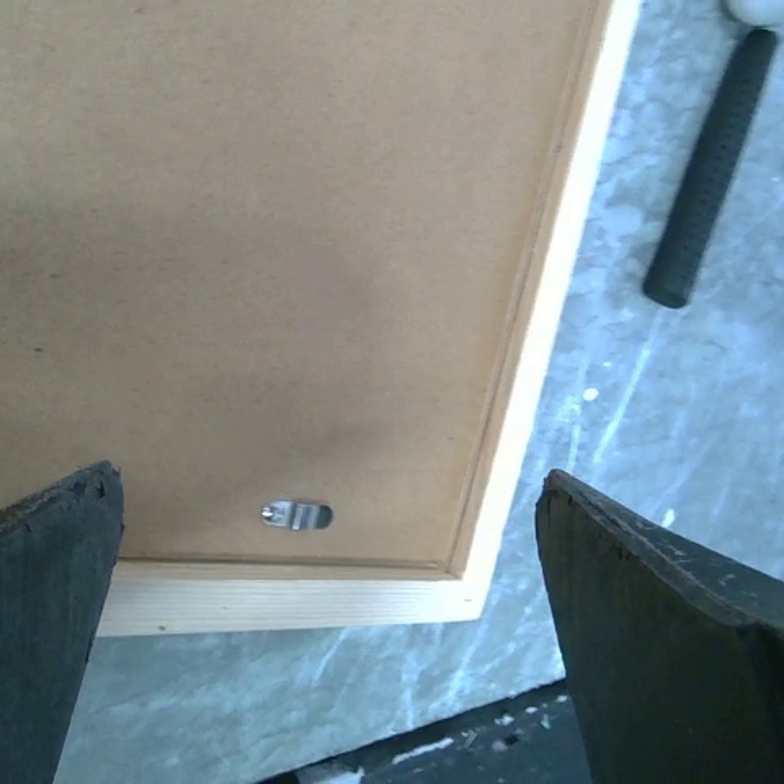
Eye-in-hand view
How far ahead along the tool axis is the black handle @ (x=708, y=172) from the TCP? 18.3 centimetres
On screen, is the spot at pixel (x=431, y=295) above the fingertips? yes
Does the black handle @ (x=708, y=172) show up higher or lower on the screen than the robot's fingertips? higher
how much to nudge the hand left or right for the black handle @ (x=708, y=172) right: 15.4 centimetres
